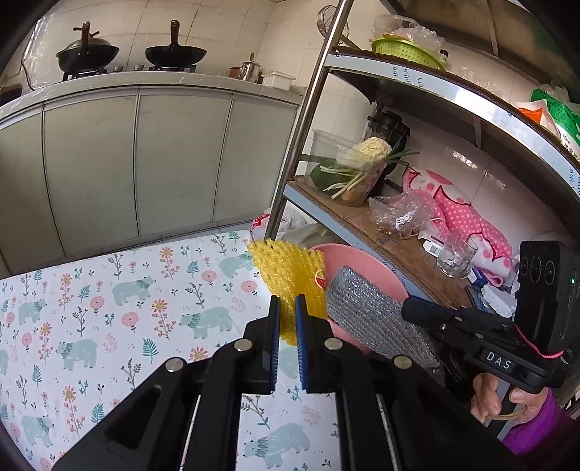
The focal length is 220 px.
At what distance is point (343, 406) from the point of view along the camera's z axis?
0.052 meters

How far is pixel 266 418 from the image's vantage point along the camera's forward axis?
0.176 metres

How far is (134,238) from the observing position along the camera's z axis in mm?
855

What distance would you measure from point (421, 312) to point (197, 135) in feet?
3.079

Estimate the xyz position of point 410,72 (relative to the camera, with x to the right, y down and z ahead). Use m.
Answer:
(0.242, -0.346, 0.293)

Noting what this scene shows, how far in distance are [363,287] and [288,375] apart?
13.6 centimetres

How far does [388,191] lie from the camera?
0.757 metres

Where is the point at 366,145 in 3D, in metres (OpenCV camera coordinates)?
(0.203, -0.263, 0.514)

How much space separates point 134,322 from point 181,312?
0.209ft

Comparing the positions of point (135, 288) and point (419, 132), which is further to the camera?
point (419, 132)

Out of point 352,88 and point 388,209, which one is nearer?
point 388,209

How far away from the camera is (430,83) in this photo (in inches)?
10.77

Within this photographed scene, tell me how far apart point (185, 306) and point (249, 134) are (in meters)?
0.902

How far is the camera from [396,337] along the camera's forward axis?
0.525 ft

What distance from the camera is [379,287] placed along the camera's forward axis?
447 millimetres

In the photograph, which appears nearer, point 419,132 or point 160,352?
point 160,352

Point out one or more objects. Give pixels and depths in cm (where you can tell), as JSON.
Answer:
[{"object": "yellow foam fruit net", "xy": [286, 279]}, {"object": "metal shelf rack", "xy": [399, 239], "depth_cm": 48.6}, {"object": "glass", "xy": [455, 258]}]

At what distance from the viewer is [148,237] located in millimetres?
907
